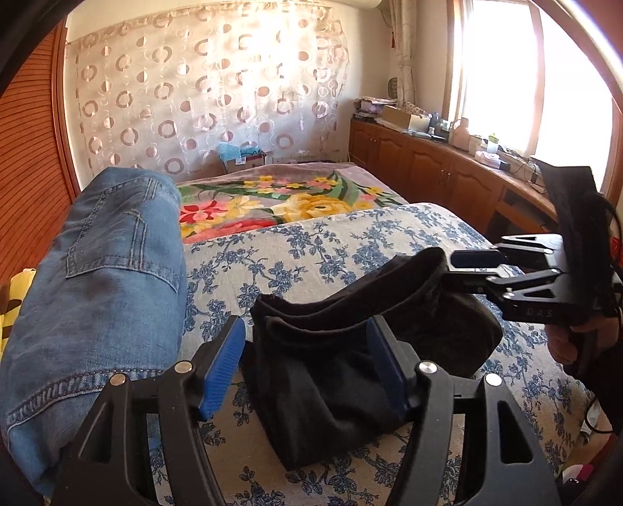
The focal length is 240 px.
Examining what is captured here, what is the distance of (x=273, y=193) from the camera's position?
102.2cm

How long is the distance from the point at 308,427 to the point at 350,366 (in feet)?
0.185

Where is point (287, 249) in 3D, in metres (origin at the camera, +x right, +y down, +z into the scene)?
(-0.022, -0.016, 0.299)

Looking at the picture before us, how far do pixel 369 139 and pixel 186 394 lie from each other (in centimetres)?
214.1

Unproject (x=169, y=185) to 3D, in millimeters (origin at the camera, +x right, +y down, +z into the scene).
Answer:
(-157, -88, 237)

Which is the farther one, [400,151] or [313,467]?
[400,151]

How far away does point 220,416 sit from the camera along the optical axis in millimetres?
145

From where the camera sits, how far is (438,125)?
4.721 feet

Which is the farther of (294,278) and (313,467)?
(294,278)

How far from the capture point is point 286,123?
1.753m

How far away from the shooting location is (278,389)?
0.482 feet

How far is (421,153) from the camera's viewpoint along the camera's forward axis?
1398mm

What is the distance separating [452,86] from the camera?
4.049 ft

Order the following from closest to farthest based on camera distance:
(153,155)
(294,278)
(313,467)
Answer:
(313,467)
(294,278)
(153,155)

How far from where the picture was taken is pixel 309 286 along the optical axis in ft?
0.833

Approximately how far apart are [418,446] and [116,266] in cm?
17.9

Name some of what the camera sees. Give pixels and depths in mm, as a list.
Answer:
- blue-flowered sheet (312,241): 314 mm

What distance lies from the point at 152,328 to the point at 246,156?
1.810 metres
